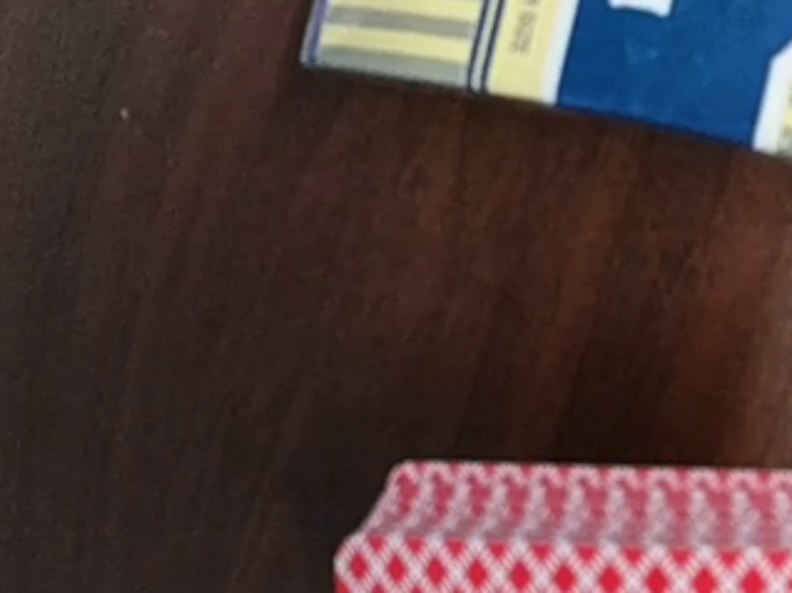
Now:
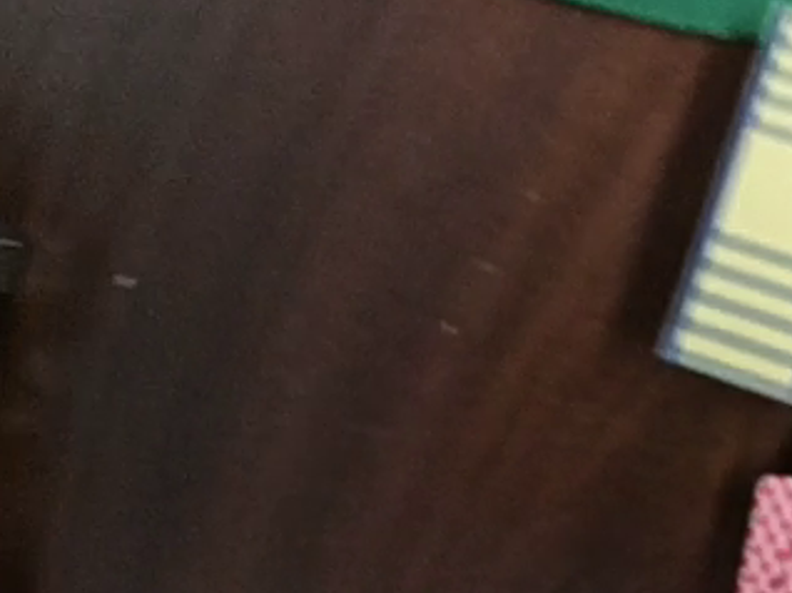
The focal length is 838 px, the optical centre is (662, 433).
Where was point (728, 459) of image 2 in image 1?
[440, 203]
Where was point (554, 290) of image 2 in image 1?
[225, 38]
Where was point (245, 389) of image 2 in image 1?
out of view
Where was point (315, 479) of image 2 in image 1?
[23, 324]
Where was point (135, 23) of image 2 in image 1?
out of view
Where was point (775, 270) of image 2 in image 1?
out of view
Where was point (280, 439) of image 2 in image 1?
out of view
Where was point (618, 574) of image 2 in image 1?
[335, 372]
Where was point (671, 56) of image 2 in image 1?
out of view
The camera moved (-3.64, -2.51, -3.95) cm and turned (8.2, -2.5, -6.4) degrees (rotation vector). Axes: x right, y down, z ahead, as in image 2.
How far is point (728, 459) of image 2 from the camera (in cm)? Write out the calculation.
In image 1: (440, 203)
Lens distortion: too large to triangulate
Depth by eye ≈ 16.0 cm
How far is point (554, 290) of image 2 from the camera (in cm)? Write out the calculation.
In image 1: (225, 38)
Lens distortion: too large to triangulate
Depth by eye ≈ 16.1 cm
